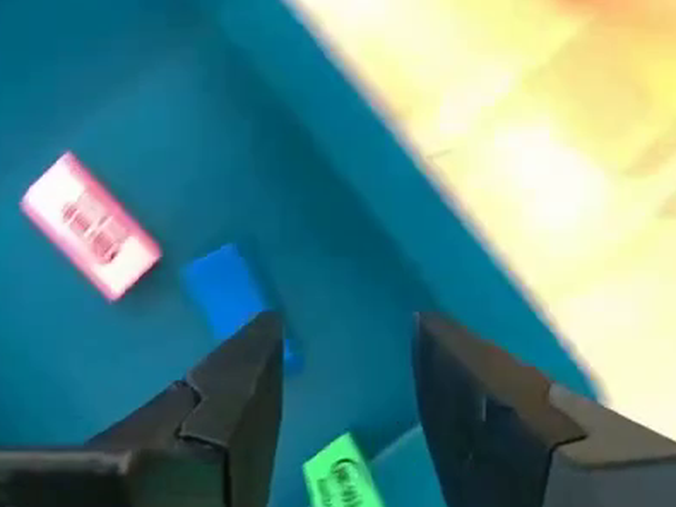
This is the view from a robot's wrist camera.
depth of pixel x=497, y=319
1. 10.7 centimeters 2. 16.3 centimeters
2
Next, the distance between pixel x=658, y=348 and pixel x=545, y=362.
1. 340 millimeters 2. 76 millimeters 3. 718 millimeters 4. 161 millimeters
2
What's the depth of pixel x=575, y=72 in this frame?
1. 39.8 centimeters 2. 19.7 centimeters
2
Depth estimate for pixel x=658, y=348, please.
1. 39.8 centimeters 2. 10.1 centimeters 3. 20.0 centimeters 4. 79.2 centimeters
3
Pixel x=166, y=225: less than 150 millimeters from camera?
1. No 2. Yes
1
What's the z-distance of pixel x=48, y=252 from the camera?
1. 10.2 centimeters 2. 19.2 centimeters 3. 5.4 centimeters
2
